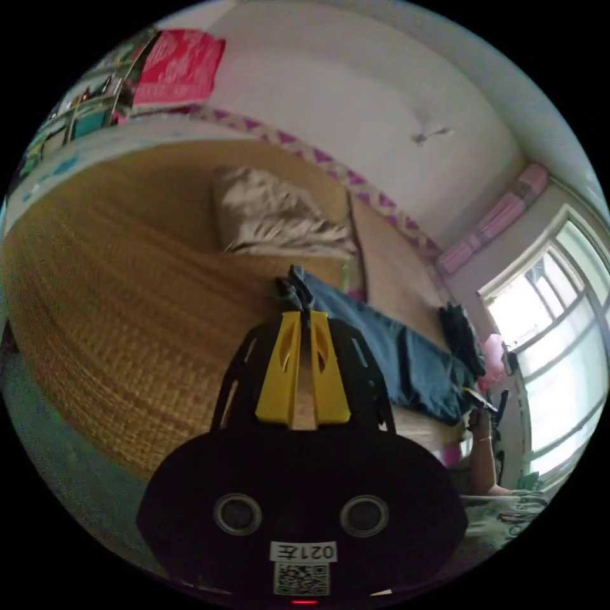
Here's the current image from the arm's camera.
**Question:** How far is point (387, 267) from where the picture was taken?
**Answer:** 0.756 m

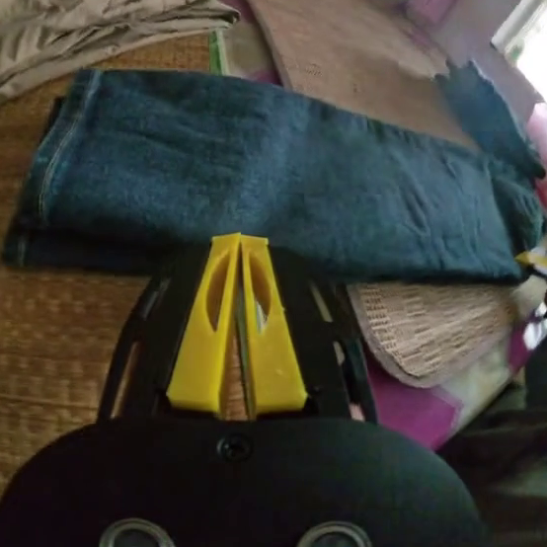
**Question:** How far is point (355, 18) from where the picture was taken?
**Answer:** 0.688 m

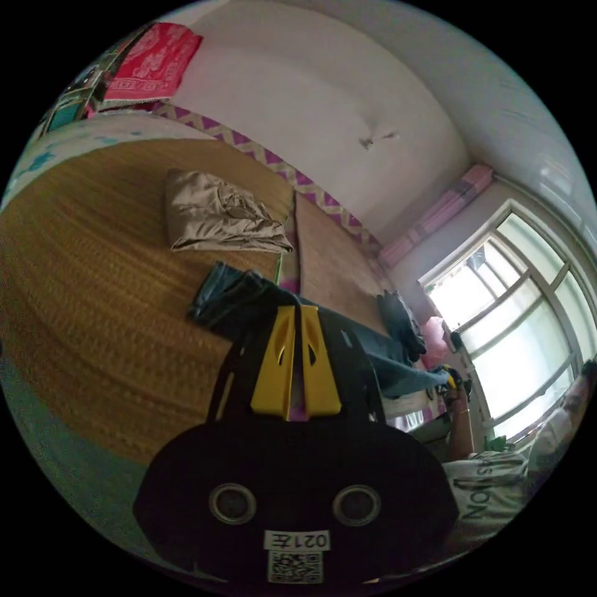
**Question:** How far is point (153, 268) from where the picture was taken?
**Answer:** 0.264 m

